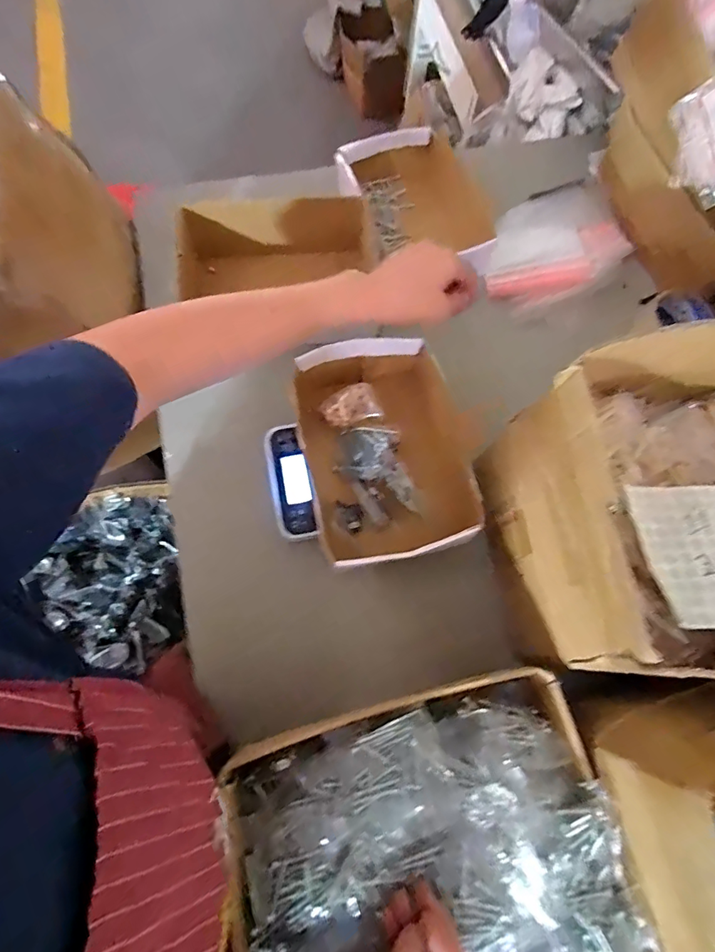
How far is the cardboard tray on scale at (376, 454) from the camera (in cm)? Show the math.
Edge pixels: (363, 339), (410, 558)
Physical size ≈ 25.6 cm
Size in the image = √((410 − 363)² + (558 − 339)²) = 224 px
Focal length ≈ 470 px
Depth = focal length × physical size ÷ size in the image = 470 × 25.6 ÷ 224 = 53.7 cm
